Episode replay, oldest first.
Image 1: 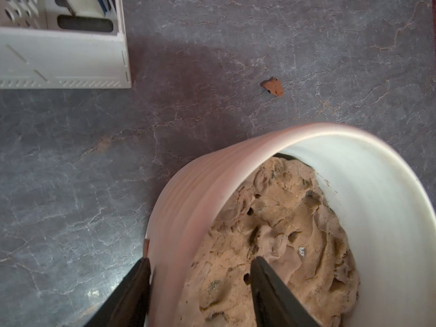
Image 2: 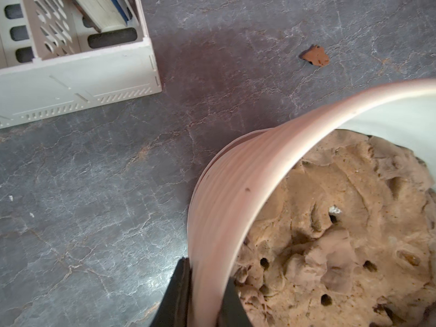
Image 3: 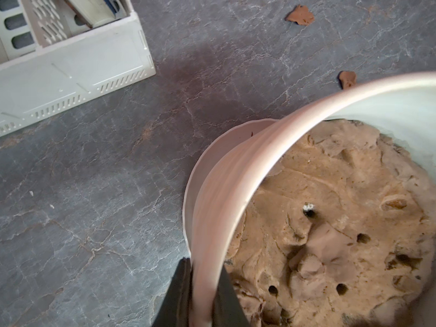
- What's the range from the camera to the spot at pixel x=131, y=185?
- 22.5 cm
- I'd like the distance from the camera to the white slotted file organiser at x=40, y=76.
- 15.2 cm
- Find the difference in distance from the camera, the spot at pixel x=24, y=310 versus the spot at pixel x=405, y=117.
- 7.9 cm
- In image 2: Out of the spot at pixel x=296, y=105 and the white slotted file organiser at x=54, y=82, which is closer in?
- The white slotted file organiser at x=54, y=82
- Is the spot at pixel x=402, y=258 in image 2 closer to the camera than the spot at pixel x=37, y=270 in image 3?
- Yes
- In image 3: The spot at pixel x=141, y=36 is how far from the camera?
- 16.7 cm
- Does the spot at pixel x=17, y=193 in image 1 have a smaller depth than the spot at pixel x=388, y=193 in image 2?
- No
